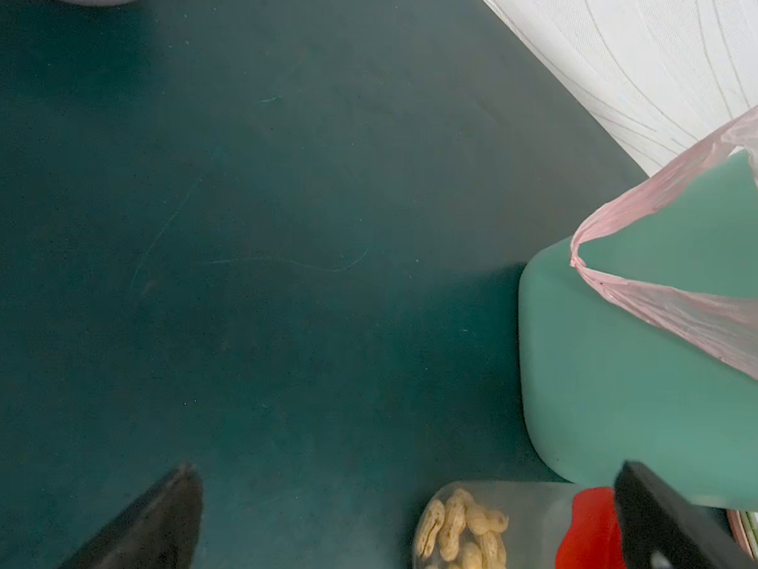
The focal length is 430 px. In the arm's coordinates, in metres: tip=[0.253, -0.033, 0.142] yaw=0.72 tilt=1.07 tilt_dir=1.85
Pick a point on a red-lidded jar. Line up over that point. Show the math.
Red-lidded jar: at (593, 562)
Going straight down, the gripper lands at: (221, 481)
Offset right in the image ≈ 0.102 m
Offset up in the image ≈ -0.024 m
Image right, in the arm's axes = (cos(yaw), sin(yaw)) = (cos(0.72), sin(0.72)) = (0.752, 0.659)
Image up, in the arm's axes = (-sin(yaw), cos(yaw)) = (-0.659, 0.752)
Move = offset right × image right + offset up × image up = 0.102 × (0.752, 0.659) + (-0.024) × (-0.659, 0.752) = (0.093, 0.049) m
New position = tip + move = (0.253, -0.033) + (0.093, 0.049) = (0.346, 0.016) m
Length of the move = √(0.093² + 0.049²) = 0.105 m
Lined up to begin with (within 0.02 m)? 0.105 ≥ 0.02, so no
